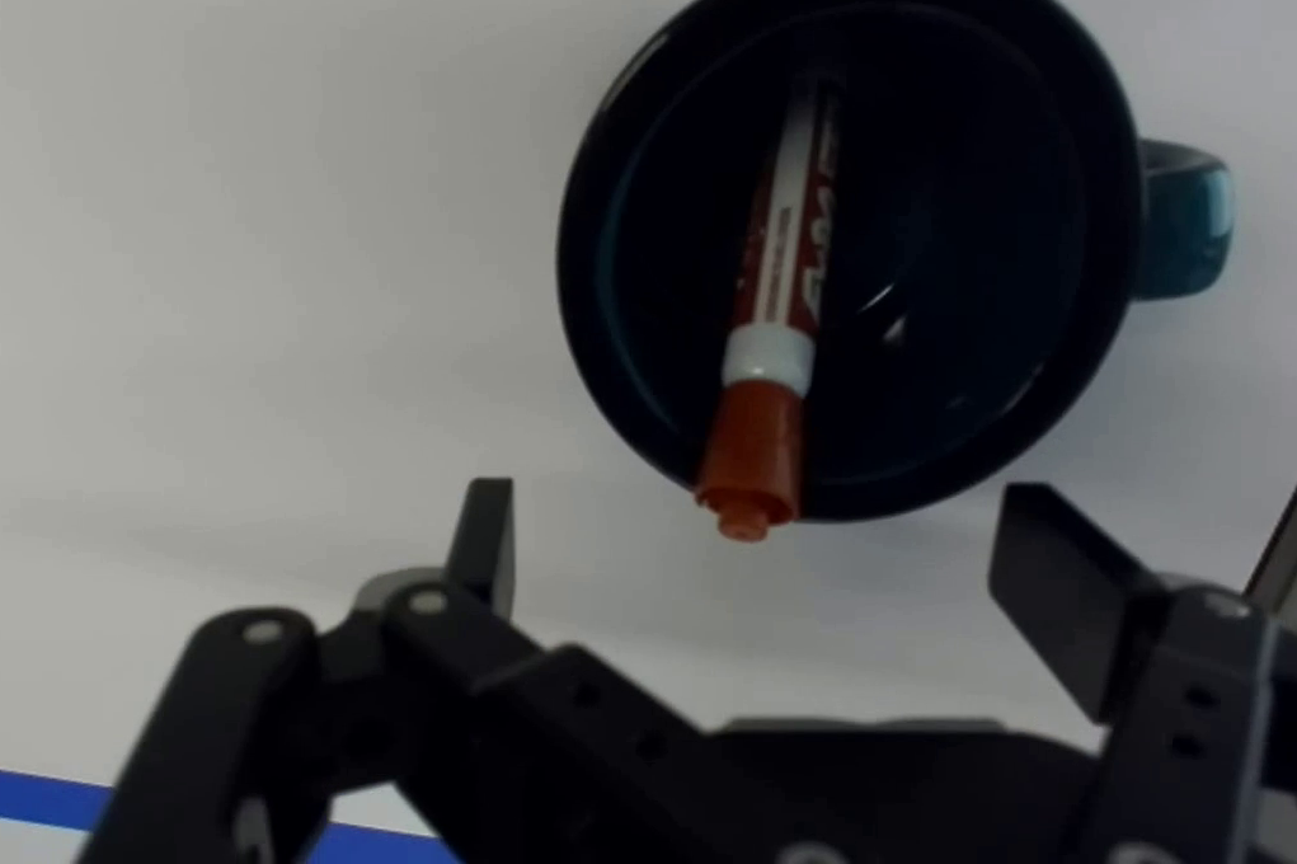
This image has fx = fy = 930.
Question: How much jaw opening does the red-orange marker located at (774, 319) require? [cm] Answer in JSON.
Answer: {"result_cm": 1.7}

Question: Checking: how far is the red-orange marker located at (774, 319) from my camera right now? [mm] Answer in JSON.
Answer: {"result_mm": 178}

